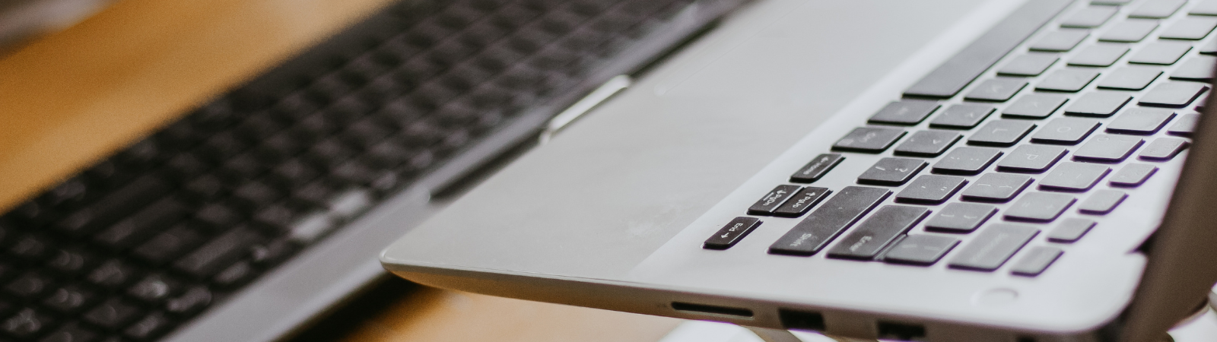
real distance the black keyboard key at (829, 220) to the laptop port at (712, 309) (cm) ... 4.4
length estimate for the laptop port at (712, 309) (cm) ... 2.2
